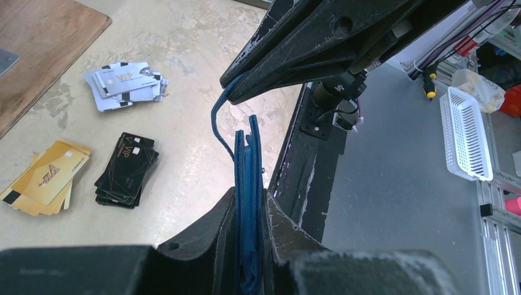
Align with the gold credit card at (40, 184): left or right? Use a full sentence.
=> Measured against the claw, the gold credit card at (40, 184) lies left.
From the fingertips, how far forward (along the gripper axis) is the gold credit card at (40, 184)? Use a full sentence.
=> Along the gripper's pointing direction, the gold credit card at (40, 184) lies ahead of the fingertips by 13 centimetres.
